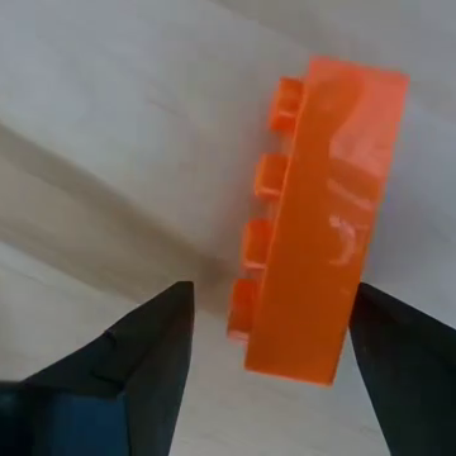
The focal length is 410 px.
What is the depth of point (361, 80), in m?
0.081
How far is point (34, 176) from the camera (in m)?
0.115
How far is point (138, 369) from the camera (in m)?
0.062
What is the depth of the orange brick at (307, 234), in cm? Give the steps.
Physical size ≈ 6.6 cm
Edge pixels: (276, 373), (347, 63)
Apparent size = √((347 - 276)² + (373 - 63)²) = 318 px
Distance from the camera = focal length · physical size / apparent size = 410 · 6.6 / 318 = 8.5 cm
